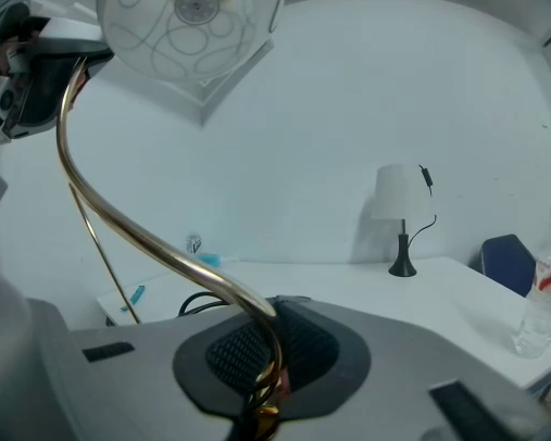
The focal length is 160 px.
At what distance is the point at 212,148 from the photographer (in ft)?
2.83

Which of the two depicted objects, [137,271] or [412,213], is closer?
[412,213]

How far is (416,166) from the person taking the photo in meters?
0.40

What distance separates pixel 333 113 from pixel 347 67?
287 mm

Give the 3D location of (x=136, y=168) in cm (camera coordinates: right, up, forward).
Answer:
(-59.1, 21.5, 55.5)

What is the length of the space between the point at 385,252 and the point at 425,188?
31.0 centimetres

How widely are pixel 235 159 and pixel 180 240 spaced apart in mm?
503

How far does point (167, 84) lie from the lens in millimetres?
646

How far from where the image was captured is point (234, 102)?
0.80 meters

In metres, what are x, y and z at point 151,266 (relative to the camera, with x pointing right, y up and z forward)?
(-0.536, -0.204, 0.603)

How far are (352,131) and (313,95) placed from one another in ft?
0.88

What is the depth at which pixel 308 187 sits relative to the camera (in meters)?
0.69

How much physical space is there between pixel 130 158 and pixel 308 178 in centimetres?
77.0

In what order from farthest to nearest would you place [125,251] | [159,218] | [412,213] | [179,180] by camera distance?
1. [179,180]
2. [159,218]
3. [125,251]
4. [412,213]

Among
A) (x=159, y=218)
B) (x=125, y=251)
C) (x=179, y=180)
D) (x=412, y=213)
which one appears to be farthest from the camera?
(x=179, y=180)

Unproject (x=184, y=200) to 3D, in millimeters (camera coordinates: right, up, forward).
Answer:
(-478, 103, 791)

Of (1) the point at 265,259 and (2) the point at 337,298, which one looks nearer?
(2) the point at 337,298

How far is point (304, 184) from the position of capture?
0.70m

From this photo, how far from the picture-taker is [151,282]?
0.55 metres

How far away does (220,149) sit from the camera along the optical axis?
84.6 centimetres

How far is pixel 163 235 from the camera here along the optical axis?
0.67 meters

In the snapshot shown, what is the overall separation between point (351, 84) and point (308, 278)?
0.87 metres

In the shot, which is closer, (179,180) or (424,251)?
(424,251)
